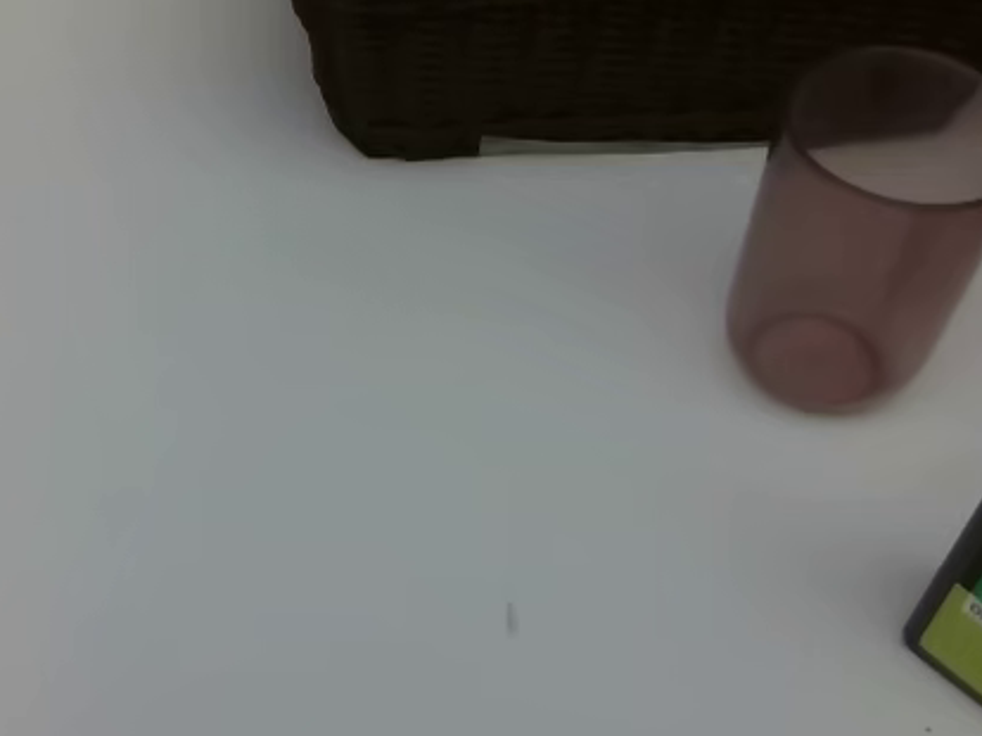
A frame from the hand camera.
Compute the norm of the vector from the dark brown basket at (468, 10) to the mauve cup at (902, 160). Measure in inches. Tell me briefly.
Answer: Straight-line distance, the dark brown basket at (468, 10) to the mauve cup at (902, 160): 6.0 in.
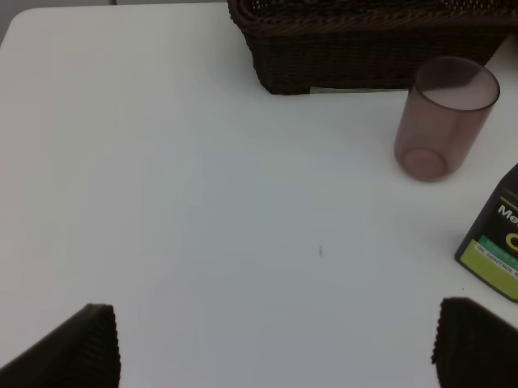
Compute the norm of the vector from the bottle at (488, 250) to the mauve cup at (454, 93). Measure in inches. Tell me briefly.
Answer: Straight-line distance, the bottle at (488, 250) to the mauve cup at (454, 93): 5.7 in.
